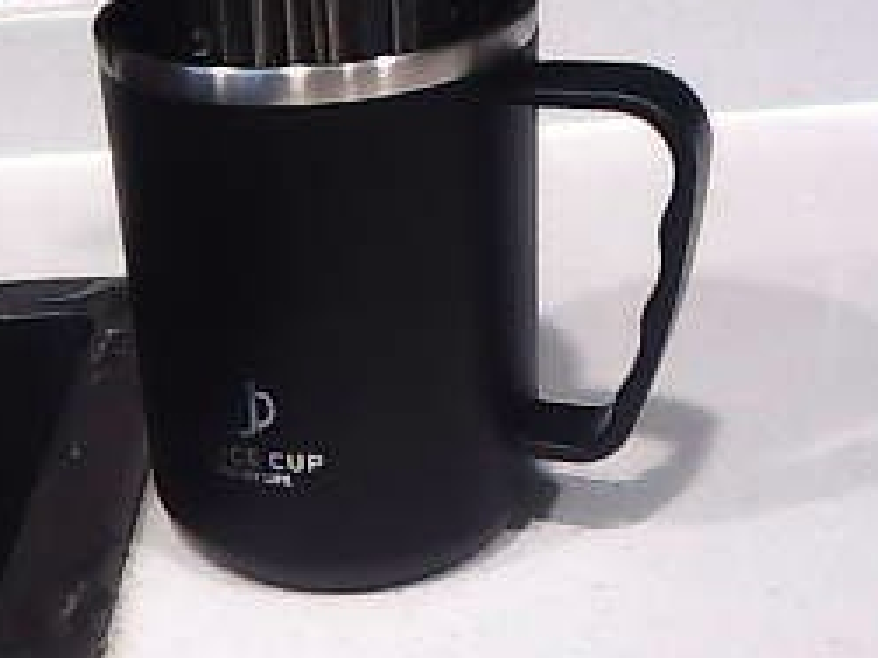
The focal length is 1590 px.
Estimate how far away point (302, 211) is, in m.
0.28
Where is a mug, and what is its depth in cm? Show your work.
Location: (348, 267)
Endpoints: (132, 297), (701, 220)
Span in pixels = √((701 − 132)² + (297 − 220)²) = 574 px
Actual span ≈ 10.8 cm
Depth = focal length × actual span ÷ span in pixels = 1590 × 10.8 ÷ 574 = 29.9 cm
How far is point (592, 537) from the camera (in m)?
0.33
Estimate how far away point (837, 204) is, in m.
0.47
